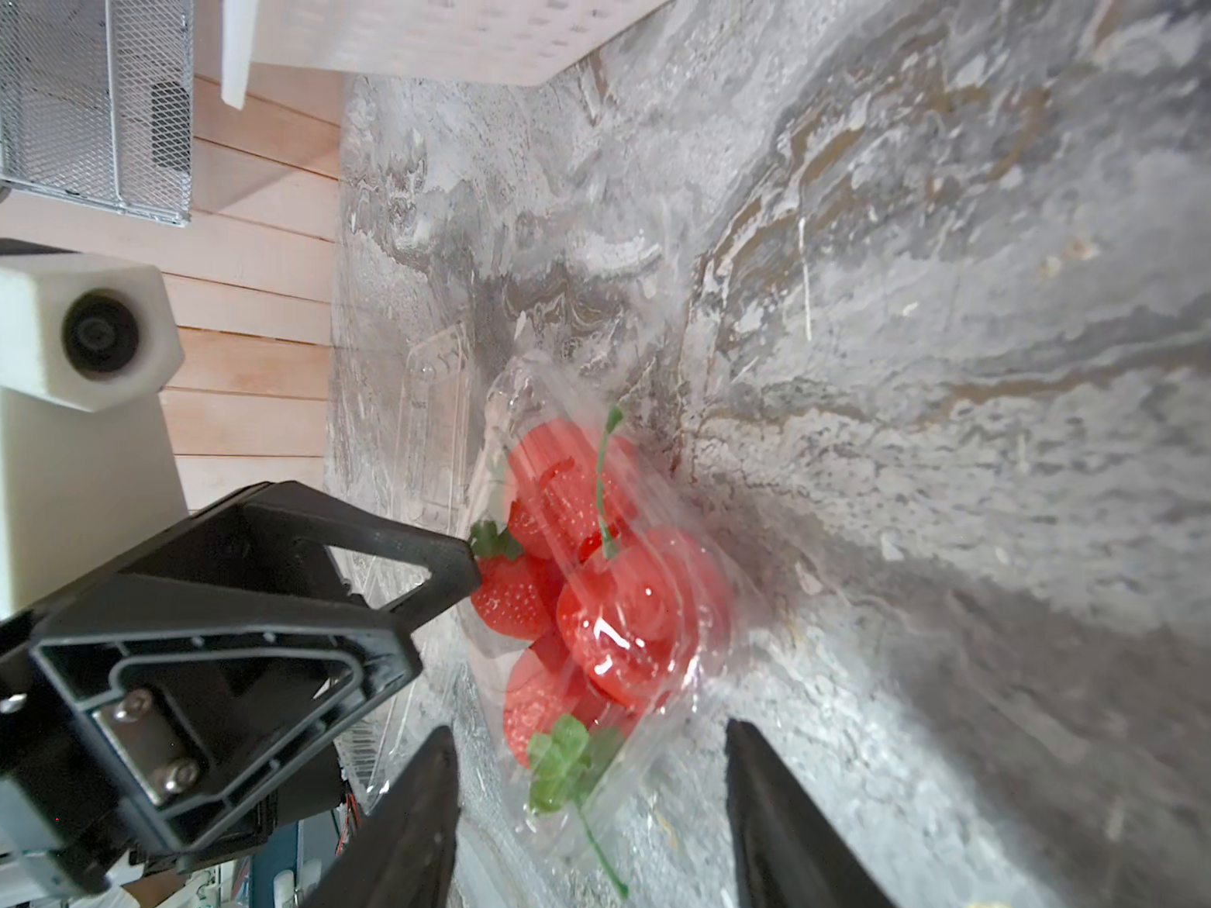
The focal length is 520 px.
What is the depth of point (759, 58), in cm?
12.9
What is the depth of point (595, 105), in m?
0.185
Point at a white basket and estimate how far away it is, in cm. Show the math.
Pixel: (453, 40)
Endpoints: (223, 53), (588, 53)
Span in pixels = 588 - 223 = 365 px
Physical span ~ 10.6 cm
Distance from the camera = focal length * physical span / span in pixels = 520 * 10.6 / 365 = 15.1 cm
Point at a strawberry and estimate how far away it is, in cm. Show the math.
Pixel: (515, 599)
Endpoints: (516, 540), (516, 636)
Span in pixels = 636 - 540 = 96 px
Physical span ~ 2.8 cm
Distance from the camera = focal length * physical span / span in pixels = 520 * 2.8 / 96 = 15.2 cm
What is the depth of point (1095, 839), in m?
0.079
